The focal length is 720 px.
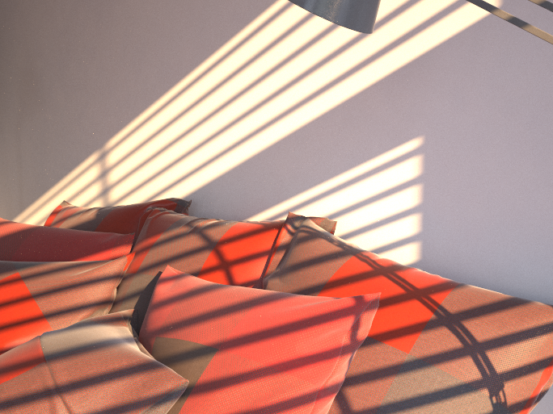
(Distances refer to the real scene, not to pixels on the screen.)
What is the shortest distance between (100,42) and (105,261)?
111 centimetres

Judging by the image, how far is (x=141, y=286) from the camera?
77.7 inches

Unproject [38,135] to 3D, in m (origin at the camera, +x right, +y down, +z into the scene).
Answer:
(-1.09, -0.32, 3.35)

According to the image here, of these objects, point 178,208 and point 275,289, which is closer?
point 275,289

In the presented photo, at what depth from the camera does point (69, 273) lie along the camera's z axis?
6.62 ft

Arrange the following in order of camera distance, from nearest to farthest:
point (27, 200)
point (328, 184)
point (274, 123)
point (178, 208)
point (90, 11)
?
1. point (328, 184)
2. point (274, 123)
3. point (178, 208)
4. point (90, 11)
5. point (27, 200)

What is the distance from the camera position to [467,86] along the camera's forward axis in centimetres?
164

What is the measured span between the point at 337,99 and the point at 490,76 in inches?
18.1

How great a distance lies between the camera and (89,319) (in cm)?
170

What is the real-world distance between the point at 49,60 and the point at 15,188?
2.51 ft

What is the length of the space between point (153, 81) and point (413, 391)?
1.64m

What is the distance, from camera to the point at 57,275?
2.01 metres

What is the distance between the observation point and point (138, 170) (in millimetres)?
2727

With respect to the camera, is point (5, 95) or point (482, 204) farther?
point (5, 95)

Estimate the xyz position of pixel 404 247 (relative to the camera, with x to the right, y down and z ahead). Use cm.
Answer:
(32, 10, 181)

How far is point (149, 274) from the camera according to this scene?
198cm

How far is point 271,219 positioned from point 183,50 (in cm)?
67

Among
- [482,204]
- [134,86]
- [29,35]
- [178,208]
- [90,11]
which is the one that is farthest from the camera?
[29,35]

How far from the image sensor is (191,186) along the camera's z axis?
2.48 meters

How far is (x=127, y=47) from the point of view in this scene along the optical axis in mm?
2698

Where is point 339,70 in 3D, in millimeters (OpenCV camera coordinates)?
(165, -355, 1927)

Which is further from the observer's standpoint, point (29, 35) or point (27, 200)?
point (27, 200)

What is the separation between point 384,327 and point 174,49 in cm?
142
